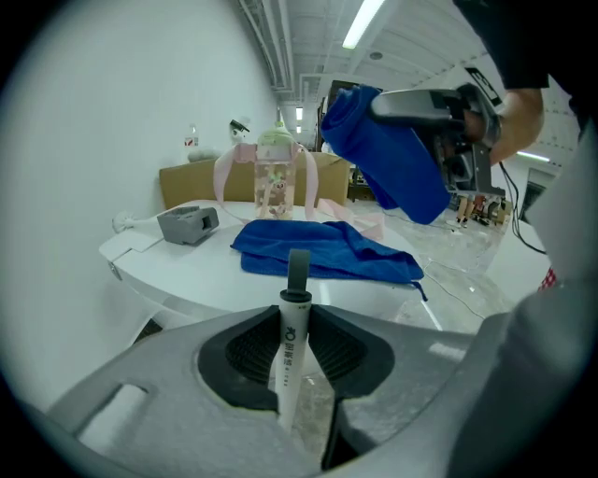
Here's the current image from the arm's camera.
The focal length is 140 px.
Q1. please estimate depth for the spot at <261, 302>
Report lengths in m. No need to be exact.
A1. 0.14 m.

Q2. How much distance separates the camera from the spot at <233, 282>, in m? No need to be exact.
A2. 0.16 m.

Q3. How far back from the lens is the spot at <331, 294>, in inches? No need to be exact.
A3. 6 in.

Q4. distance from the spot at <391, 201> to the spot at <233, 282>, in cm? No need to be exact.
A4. 21 cm.

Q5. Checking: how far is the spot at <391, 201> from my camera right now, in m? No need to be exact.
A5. 0.15 m.

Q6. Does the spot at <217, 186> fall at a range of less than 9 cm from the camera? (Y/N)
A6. N.

